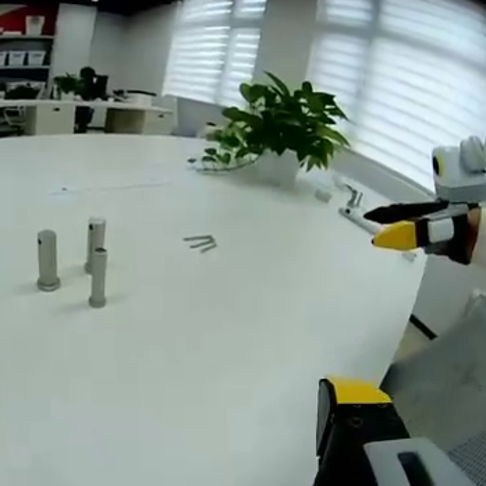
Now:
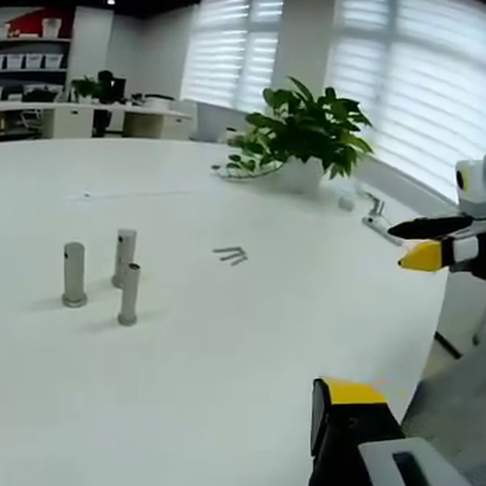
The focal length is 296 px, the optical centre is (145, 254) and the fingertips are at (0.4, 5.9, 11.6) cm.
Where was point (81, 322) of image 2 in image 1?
[54, 305]
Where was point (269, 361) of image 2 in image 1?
[238, 345]
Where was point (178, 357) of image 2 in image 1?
[146, 337]
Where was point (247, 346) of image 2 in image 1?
[215, 329]
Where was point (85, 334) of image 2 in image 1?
[59, 318]
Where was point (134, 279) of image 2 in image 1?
[101, 263]
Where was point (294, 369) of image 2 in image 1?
[265, 356]
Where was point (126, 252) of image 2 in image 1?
[96, 240]
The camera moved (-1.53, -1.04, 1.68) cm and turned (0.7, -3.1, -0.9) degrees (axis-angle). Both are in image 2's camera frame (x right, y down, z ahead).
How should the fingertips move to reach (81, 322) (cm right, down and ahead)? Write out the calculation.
Match in image 1: (54, 305)
Lens distortion: small
Without the rotation = (54, 305) rotated by (-0.7, 3.1, 0.9) degrees = (70, 307)
Shift in y = 307 - 322 = -15 px
Pixels from centre = 307 - 254 = 53 px
Depth = (focal length * move down - pixels from centre * move ahead) / shift = (296 * (-1.04) - 53 * 1.68) / (-15) = (-307.84 - 89.04) / (-15) = -396.88 / (-15) = 26.5 cm
Right of the camera: about -5.9 cm
Down from the camera: about 6.3 cm
From the fingertips = (right, down, depth) - fingertips = (-5.9, 6.3, 26.5) - (0.4, 5.9, 11.6) = (-6.3, 0.4, 14.9) cm
Would closing now pinch that exact spot? no
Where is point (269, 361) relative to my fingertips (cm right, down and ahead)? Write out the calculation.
Match in image 1: (238, 345)
Lens distortion: too large to triangulate
Depth: about 25.6 cm
Right of the camera: about 12.1 cm
Down from the camera: about 10.4 cm
From the fingertips = (right, down, depth) - fingertips = (12.1, 10.4, 25.6) - (0.4, 5.9, 11.6) = (11.7, 4.5, 14.0) cm
Would closing now pinch that exact spot? no
